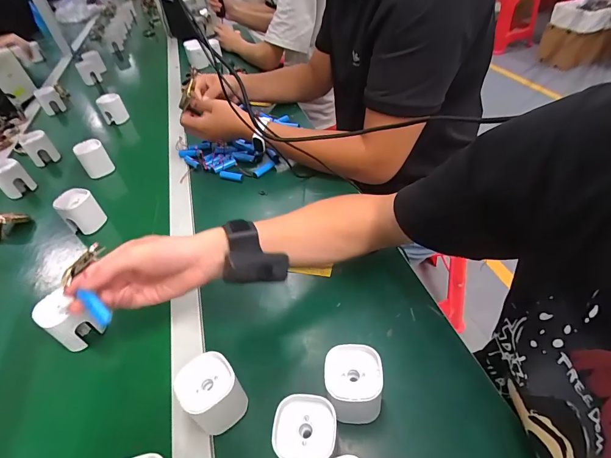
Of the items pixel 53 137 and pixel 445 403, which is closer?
pixel 445 403

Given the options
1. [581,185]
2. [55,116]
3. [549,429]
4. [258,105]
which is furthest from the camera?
[55,116]

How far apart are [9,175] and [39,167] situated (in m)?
0.125

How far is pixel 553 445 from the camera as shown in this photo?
0.264 meters

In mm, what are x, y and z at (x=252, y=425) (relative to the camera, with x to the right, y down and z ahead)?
(-61, 224, 395)

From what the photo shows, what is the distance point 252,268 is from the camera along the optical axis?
1.192 ft

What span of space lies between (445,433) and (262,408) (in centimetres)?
20.4

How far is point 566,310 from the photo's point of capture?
0.814 feet

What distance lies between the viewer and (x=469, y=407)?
1.191 ft

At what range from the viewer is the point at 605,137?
0.693 ft

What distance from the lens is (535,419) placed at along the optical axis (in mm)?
279

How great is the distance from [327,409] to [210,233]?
8.35 inches

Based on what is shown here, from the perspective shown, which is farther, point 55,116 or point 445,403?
point 55,116

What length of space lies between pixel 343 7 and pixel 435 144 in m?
0.331

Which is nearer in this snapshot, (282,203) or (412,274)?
(412,274)

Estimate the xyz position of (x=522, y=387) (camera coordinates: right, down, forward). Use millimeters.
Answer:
(183, 133, 291)

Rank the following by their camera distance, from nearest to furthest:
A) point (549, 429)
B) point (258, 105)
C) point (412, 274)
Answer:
point (549, 429) < point (412, 274) < point (258, 105)

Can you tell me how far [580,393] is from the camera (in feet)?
0.790

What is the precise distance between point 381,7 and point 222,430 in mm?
589

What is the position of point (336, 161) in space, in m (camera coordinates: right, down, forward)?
(0.054, -0.118, 0.605)

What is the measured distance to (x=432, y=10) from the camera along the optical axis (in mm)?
481

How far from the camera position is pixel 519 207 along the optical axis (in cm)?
26.7

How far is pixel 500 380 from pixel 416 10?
48.3cm
